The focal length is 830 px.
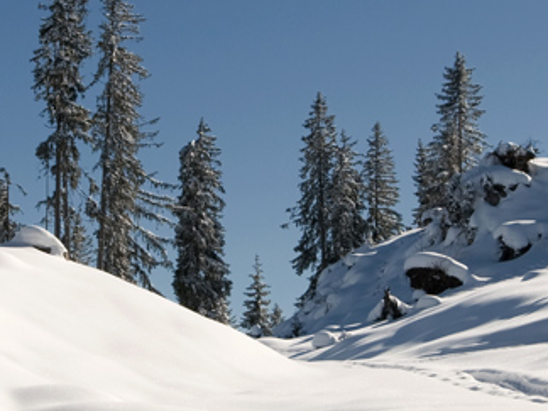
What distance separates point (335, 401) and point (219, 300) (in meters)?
32.0

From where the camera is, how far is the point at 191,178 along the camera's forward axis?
41588mm

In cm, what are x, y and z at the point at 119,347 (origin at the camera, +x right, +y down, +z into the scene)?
(-204, 187, 1074)

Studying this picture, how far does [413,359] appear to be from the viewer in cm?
1645

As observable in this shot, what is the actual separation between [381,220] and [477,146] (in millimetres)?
7049

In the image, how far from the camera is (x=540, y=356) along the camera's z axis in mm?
14120

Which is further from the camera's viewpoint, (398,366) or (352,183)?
(352,183)

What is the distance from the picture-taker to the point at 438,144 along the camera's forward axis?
5110 cm

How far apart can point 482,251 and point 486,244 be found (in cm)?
37

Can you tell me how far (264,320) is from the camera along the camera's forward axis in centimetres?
5165

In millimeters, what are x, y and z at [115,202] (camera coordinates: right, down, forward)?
(-5900, -111, 30598)

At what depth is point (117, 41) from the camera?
30.8 meters

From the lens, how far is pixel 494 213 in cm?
3150

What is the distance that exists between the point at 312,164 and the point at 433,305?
24.6 m

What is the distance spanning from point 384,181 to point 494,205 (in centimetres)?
1921

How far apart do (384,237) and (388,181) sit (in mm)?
3617

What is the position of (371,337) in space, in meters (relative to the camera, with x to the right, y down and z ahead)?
(2.53, 3.48, 21.90)

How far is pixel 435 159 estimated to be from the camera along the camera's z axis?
2050 inches

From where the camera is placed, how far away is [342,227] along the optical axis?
4576cm
